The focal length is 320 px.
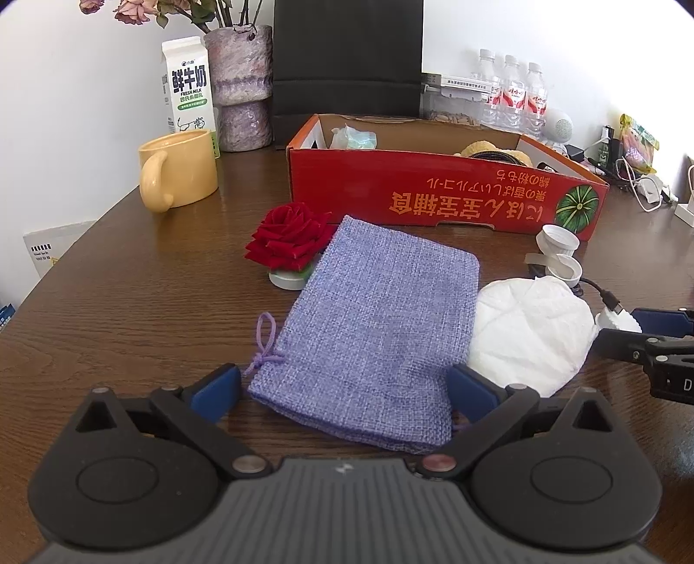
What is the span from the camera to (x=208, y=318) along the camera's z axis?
193mm

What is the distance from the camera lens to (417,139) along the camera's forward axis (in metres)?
0.442

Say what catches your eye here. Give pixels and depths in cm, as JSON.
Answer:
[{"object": "flat lilac woven drawstring pouch", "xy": [369, 326], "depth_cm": 16.7}]

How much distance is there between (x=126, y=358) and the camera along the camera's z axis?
0.163 metres

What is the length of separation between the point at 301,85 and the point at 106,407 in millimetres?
553

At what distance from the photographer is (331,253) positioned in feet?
0.652

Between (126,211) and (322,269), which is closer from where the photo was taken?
(322,269)

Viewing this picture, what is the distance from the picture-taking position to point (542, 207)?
269 millimetres

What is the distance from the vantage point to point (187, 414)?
7.6 cm

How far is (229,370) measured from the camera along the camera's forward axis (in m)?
0.131

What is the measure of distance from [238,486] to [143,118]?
0.797 m

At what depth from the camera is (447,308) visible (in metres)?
0.173

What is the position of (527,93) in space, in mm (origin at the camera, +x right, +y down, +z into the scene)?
(393, -422, 521)

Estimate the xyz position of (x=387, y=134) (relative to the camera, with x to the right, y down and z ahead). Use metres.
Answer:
(0.062, -0.230, 0.439)

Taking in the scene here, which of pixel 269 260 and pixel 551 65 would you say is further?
pixel 551 65

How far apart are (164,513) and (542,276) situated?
0.247 meters

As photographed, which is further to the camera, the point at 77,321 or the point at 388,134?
the point at 388,134

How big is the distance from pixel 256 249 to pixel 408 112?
44.2cm
